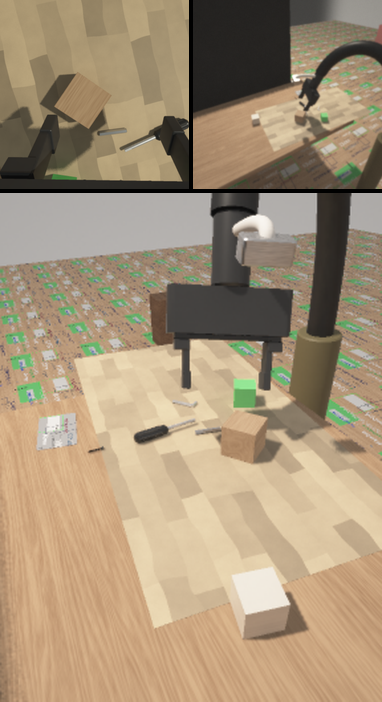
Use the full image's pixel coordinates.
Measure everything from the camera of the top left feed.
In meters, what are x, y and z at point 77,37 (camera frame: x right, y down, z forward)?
(-0.022, -0.074, 0.227)

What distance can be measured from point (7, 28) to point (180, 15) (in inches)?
8.94

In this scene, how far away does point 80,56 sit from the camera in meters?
0.229

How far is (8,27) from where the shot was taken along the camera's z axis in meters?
0.221

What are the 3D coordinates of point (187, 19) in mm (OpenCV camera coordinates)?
(126, -102, 235)

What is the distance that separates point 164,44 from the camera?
0.236 meters

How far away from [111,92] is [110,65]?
0.114 feet

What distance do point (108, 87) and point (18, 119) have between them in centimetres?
12.5

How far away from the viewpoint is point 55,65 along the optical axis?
8.98 inches

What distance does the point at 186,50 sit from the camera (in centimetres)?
23.8

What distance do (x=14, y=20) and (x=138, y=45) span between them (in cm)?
16.2

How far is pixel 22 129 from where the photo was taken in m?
0.232

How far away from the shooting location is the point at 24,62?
22.5 cm

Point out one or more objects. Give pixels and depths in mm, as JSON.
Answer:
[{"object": "block", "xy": [82, 100], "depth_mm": 189}, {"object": "screwdriver", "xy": [157, 135], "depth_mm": 232}]

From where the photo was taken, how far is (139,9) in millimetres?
230
